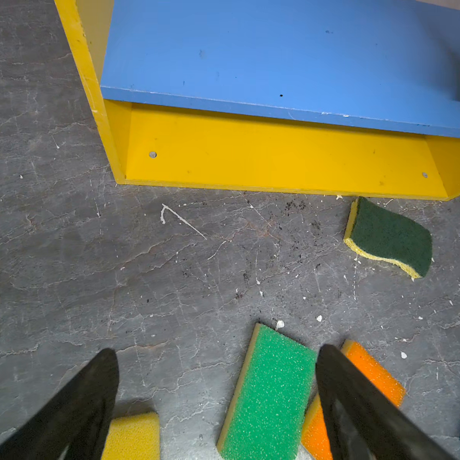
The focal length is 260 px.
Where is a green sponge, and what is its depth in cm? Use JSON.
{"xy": [263, 420], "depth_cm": 24.5}
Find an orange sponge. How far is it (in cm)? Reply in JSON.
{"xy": [315, 439], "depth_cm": 24.7}
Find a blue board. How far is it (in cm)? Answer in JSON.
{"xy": [378, 64], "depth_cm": 27.2}
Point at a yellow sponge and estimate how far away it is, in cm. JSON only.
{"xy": [133, 438], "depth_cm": 21.8}
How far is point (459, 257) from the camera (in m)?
0.38
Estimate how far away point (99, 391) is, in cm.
8.1
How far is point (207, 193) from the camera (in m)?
0.34
